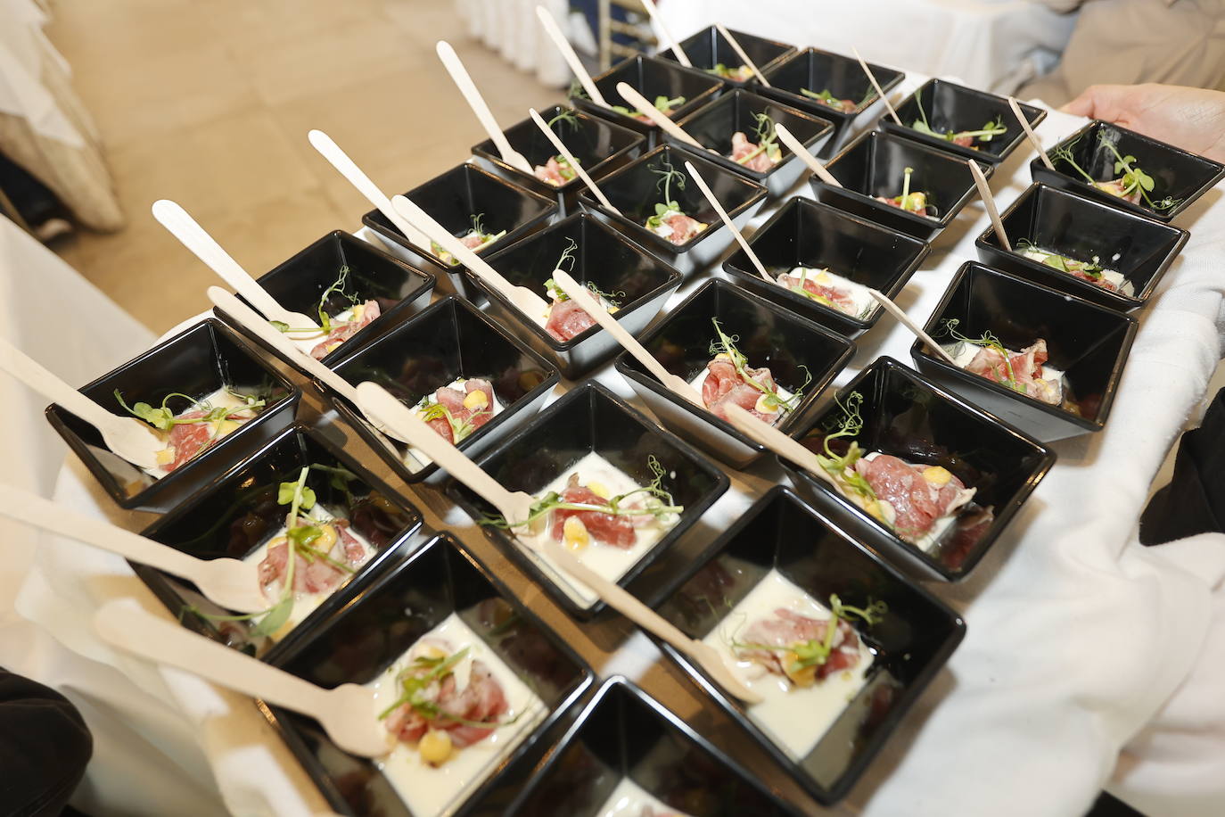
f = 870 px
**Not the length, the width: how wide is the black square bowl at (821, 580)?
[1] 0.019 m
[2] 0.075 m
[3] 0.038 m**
2

